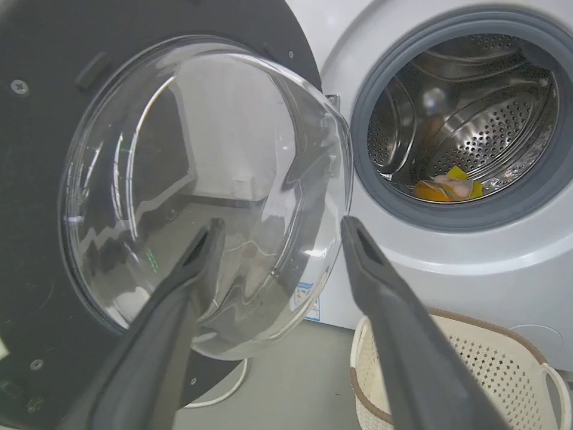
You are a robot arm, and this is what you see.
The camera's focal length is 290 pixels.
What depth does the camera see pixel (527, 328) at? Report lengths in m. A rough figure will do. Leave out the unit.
0.54
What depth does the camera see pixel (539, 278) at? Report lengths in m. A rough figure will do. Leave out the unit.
0.49
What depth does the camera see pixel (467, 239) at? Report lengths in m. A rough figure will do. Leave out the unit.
0.52
